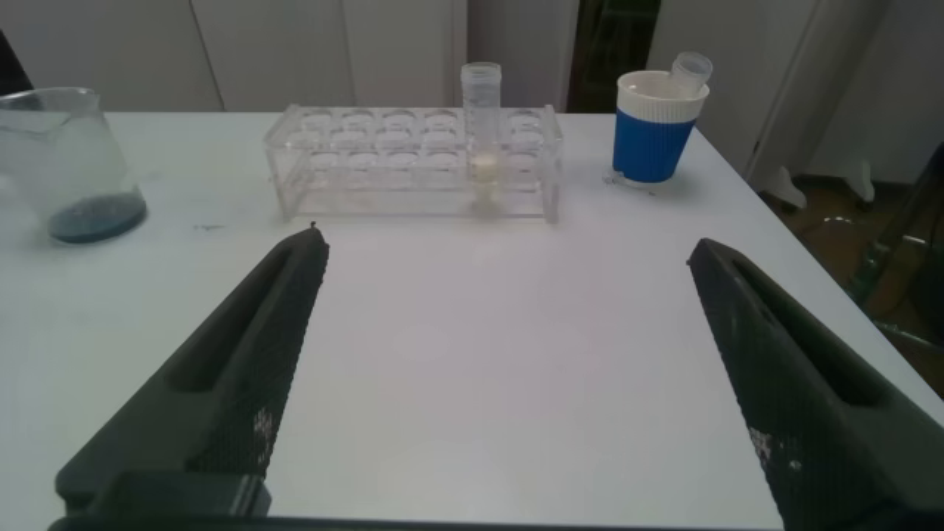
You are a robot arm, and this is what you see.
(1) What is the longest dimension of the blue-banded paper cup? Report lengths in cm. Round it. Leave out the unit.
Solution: 10
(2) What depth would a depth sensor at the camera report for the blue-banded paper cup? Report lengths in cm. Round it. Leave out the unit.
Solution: 41
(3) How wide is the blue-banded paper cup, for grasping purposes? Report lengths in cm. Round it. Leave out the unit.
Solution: 7
